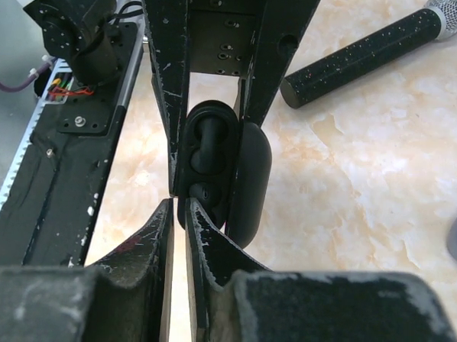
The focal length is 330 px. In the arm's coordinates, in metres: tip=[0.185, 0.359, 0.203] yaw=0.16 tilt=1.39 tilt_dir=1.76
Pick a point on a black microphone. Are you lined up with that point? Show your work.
Black microphone: at (437, 21)
Spot straight below the gripper: (210, 281)
Offset right in the picture ≈ 0.265 m
Offset up in the picture ≈ 0.260 m
Picture right, in the arm's axes = (cos(yaw), sin(yaw)) = (cos(0.16), sin(0.16)) = (0.987, 0.159)
Picture up, in the arm's axes = (-sin(yaw), cos(yaw)) = (-0.159, 0.987)
Move = offset right × picture right + offset up × picture up = 0.265 × (0.987, 0.159) + 0.260 × (-0.159, 0.987) = (0.220, 0.299) m
New position = tip + move = (0.185, 0.359) + (0.220, 0.299) = (0.405, 0.658) m
Length of the move = √(0.220² + 0.299²) = 0.371 m
Lined up (within 0.02 m)? 0.371 ≥ 0.02, so no
